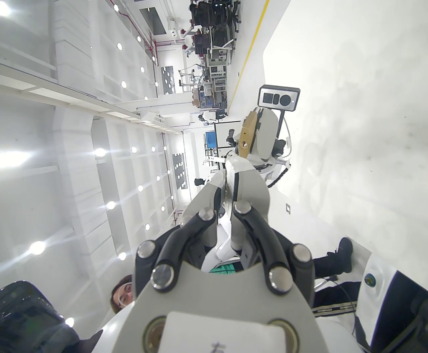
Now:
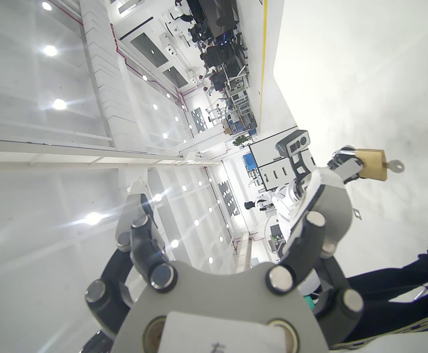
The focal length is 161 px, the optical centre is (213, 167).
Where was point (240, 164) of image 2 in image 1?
[200, 141]
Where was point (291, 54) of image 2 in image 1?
[287, 38]
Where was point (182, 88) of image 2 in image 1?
[158, 36]
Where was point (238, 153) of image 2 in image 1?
[201, 129]
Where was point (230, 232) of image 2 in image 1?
[174, 204]
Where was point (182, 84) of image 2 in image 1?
[159, 32]
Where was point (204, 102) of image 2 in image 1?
[178, 62]
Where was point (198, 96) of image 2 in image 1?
[174, 52]
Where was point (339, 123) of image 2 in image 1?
[308, 123]
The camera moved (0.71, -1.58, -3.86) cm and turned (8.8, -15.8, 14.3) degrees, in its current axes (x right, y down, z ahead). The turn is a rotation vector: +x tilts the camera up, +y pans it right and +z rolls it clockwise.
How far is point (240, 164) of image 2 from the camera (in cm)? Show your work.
Match in image 1: (200, 141)
Lens distortion: small
Corrected for the turn = (200, 141) rotated by (-8.8, 15.8, -14.3) degrees = (241, 164)
Shift in x = 241 − 240 = 1 px, too small to triangulate
Depth ≈ 639.4 cm
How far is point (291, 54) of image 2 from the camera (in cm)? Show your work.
Match in image 1: (287, 38)
Lens distortion: too large to triangulate
Depth ≈ 47.0 cm
